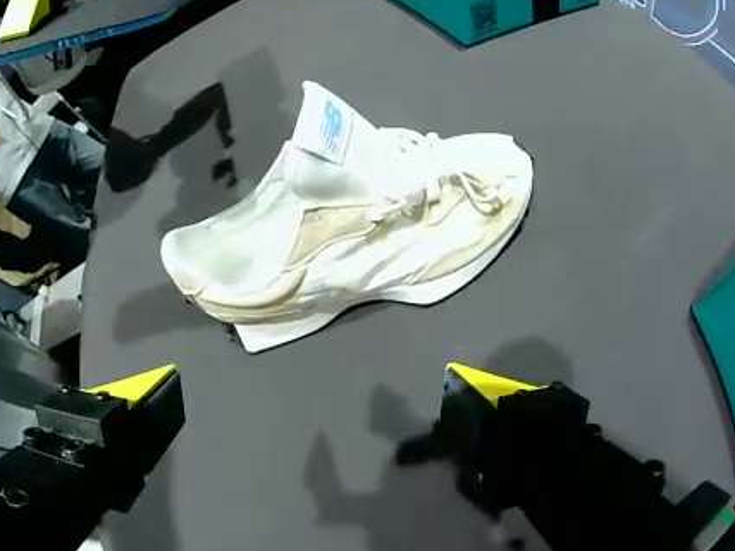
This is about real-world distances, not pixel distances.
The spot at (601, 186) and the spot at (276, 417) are 35 centimeters apart.
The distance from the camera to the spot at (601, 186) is 28 centimeters.
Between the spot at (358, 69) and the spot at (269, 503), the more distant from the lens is the spot at (358, 69).
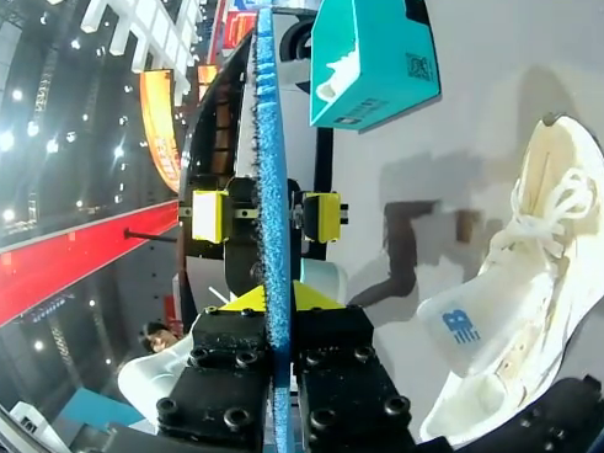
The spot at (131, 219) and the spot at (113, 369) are 433 centimeters apart.
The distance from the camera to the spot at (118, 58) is 400 centimeters.
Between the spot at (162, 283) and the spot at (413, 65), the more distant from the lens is the spot at (162, 283).
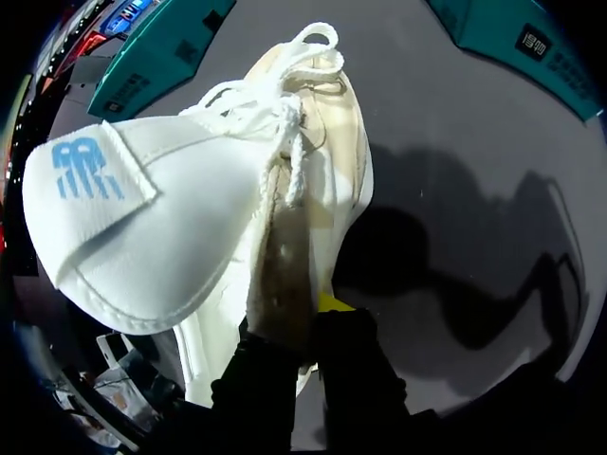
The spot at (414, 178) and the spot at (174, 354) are 43 centimeters apart.
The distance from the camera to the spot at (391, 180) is 15 centimeters.
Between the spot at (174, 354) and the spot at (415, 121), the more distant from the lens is the spot at (174, 354).
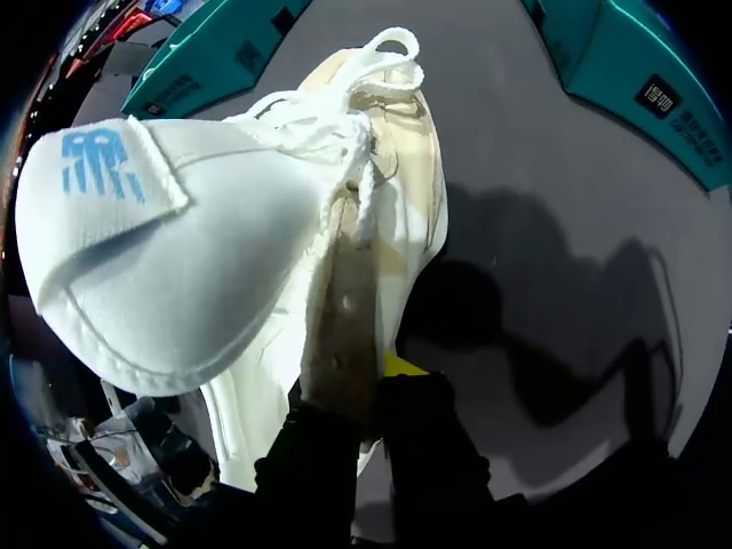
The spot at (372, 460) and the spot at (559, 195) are 29 centimeters apart.
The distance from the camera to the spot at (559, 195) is 15 centimeters.
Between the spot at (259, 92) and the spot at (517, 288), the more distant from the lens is the spot at (259, 92).
